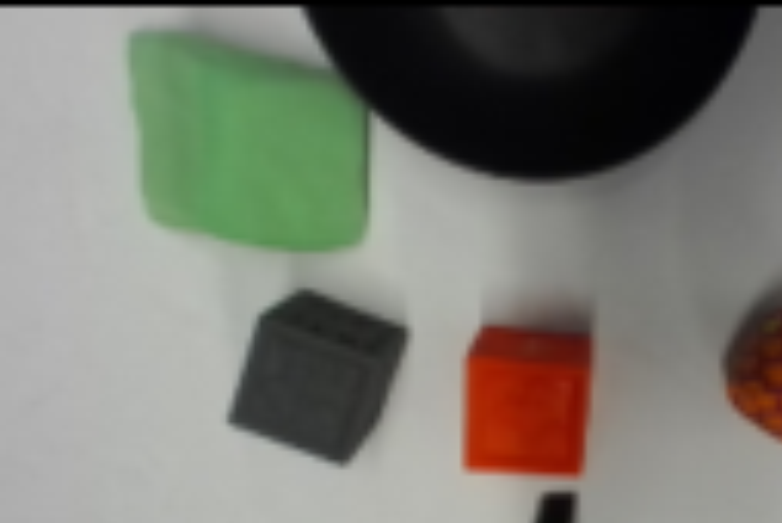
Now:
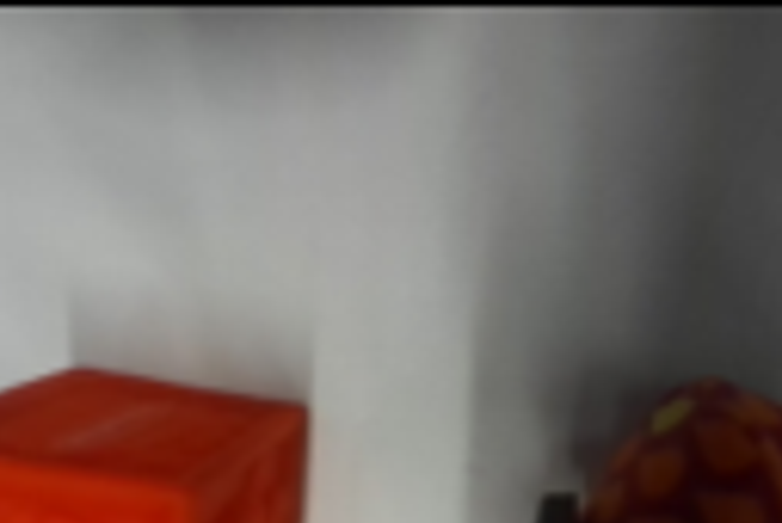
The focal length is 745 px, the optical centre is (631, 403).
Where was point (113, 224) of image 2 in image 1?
[504, 258]
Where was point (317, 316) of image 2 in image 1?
[596, 292]
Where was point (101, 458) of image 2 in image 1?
[544, 359]
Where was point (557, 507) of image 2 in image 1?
[728, 363]
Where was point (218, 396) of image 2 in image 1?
[553, 333]
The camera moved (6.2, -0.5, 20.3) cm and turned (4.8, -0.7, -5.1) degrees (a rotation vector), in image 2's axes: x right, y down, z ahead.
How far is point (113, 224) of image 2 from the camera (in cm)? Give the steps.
In image 1: (504, 258)
Lens distortion: small
With the camera's turn undone = (504, 258) rotated by (-4.8, 0.7, 5.1) degrees = (525, 312)
Disparity in x = 525 − 113 = 412 px
Pixels from centre = 525 − 631 = -106 px
Depth = (focal length × move right − pixels from centre × move ahead) ÷ disparity = (745 × 6.2 − (-106) × 20.3) ÷ 412 = (4619 − (-2151.8)) ÷ 412 = 6770.8 ÷ 412 = 16.4 cm
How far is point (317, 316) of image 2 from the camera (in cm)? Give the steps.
In image 1: (596, 292)
Lens distortion: small
With the camera's turn undone = (596, 292) rotated by (-4.8, 0.7, 5.1) degrees = (613, 353)
Disparity in x = 613 − 317 = 296 px
Pixels from centre = 613 − 631 = -18 px
Depth = (focal length × move right − pixels from centre × move ahead) ÷ disparity = (745 × 6.2 − (-18) × 20.3) ÷ 296 = (4619 − (-365.4)) ÷ 296 = 4984.4 ÷ 296 = 16.8 cm
